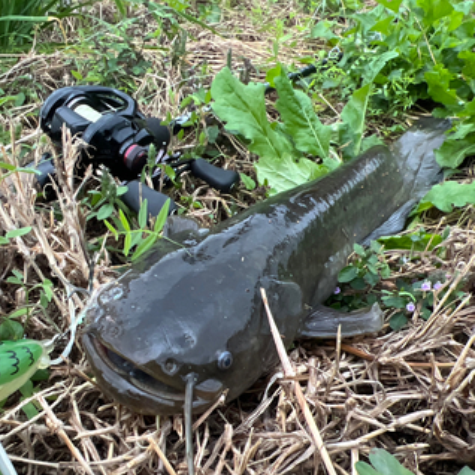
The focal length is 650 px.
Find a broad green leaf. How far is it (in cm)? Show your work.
Location: (247, 114)
Opposite edges: (217, 75), (280, 157)
Span in pixels = sqrt((280 - 217)^2 + (157 - 75)^2) = 103 px
True span ≈ 7.3 cm
Depth = focal length * true span / span in pixels = 650 * 7.3 / 103 = 46.1 cm
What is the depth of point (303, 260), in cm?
35.8
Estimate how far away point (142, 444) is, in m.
0.291
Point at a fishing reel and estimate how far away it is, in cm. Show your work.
Location: (120, 144)
Opposite edges: (42, 106), (226, 191)
Span in pixels = sqrt((226 - 42)^2 + (191 - 106)^2) = 203 px
True span ≈ 12.6 cm
Depth = focal length * true span / span in pixels = 650 * 12.6 / 203 = 40.3 cm
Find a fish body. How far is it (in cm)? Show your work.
Location: (232, 272)
Opposite edges: (100, 386), (447, 129)
Span in pixels = sqrt((447 - 100)^2 + (386 - 129)^2) = 432 px
True span ≈ 20.7 cm
Depth = focal length * true span / span in pixels = 650 * 20.7 / 432 = 31.1 cm
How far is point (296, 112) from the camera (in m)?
0.476
